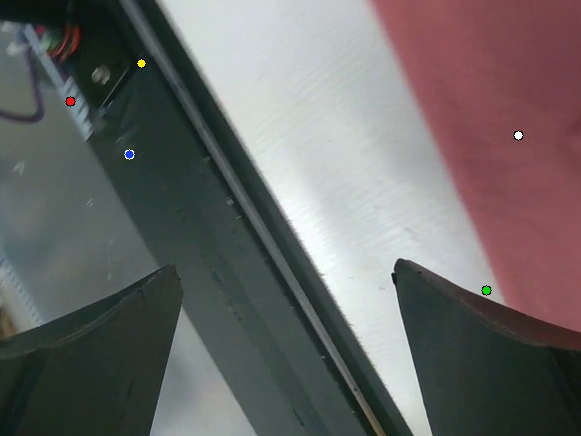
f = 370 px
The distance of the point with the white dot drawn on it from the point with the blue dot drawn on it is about 0.316 meters.
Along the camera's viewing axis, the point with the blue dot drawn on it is 0.352 meters out.
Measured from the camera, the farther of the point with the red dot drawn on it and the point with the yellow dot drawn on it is the point with the red dot drawn on it.
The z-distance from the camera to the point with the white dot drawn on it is 0.192 meters.
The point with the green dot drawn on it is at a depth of 0.224 meters.
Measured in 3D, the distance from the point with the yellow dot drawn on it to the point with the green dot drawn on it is 0.309 meters.
